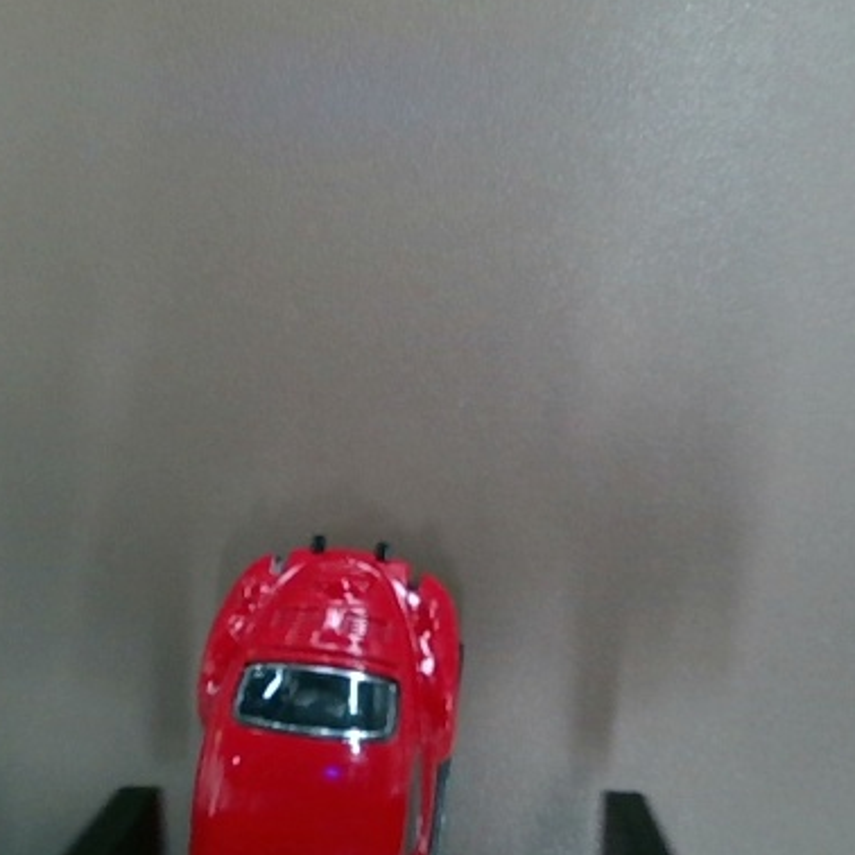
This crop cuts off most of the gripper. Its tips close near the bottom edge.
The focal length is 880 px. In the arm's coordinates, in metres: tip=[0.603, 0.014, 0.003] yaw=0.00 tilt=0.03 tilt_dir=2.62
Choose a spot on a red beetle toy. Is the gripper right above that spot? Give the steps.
Red beetle toy: at (317, 828)
Where the gripper would land: (389, 822)
Error right in the image ≈ -0.006 m
Error up in the image ≈ 0.018 m
Image right, in the arm's axes = (cos(yaw), sin(yaw)) = (cos(0.00), sin(0.00)) = (1.000, 0.000)
Image up, in the arm's axes = (-sin(yaw), cos(yaw)) = (0.000, 1.000)
Move = error right · image right + error up · image up = -0.006 · (1.000, 0.000) + 0.018 · (0.000, 1.000) = (-0.006, 0.018) m
Target = tip + move = (0.603, 0.014) + (-0.006, 0.018) = (0.597, 0.032) m
Length of the move = √((-0.006)² + 0.018²) = 0.019 m
Lined up (within 0.02 m)? 0.019 < 0.02, so yes
